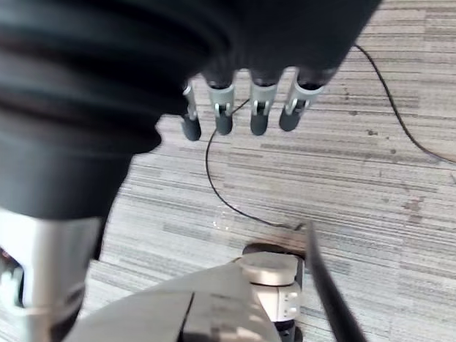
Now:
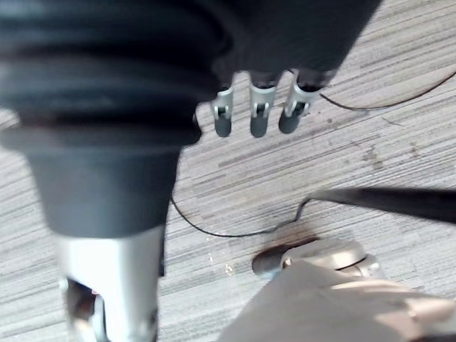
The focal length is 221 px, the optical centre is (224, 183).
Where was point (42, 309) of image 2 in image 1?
hidden
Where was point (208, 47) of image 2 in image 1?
on the gripper
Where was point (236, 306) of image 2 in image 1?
hidden
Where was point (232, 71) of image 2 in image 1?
on the gripper
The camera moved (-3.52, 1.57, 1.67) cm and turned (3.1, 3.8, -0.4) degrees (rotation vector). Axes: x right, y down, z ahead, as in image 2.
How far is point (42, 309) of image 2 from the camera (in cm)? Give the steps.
In image 1: hidden, so can't triangulate
Estimated depth ≈ 63.7 cm
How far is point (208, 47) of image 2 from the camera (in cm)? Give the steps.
In image 1: it moves with the camera, so can't triangulate
Estimated depth ≈ 5.3 cm
